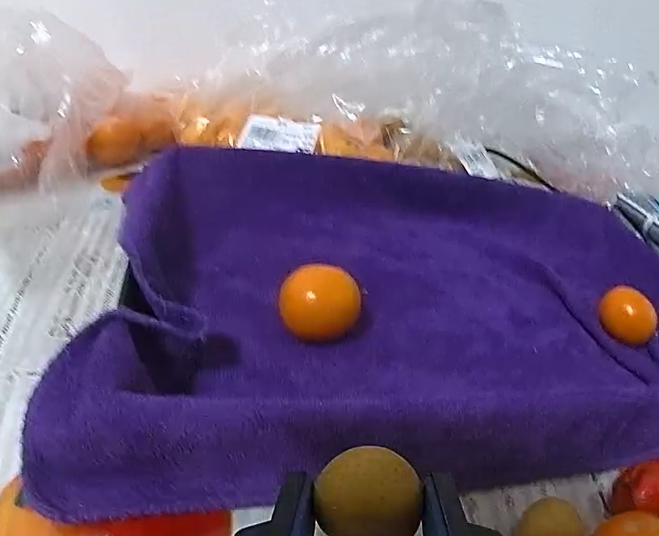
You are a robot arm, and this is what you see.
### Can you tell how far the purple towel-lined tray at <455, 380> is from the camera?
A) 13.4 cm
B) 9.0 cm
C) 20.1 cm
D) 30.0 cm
C

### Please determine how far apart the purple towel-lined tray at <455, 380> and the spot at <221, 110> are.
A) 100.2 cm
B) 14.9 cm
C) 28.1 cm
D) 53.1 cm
C

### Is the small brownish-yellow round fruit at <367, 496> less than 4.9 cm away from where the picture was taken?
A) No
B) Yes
A

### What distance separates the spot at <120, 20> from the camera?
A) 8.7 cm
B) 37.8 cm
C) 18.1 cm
B

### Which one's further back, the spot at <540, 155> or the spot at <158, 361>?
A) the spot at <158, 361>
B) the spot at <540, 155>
B

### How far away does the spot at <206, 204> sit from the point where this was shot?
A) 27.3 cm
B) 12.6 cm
A

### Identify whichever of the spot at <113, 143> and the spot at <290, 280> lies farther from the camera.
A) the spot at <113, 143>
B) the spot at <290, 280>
A

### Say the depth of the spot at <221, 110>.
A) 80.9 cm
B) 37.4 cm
B

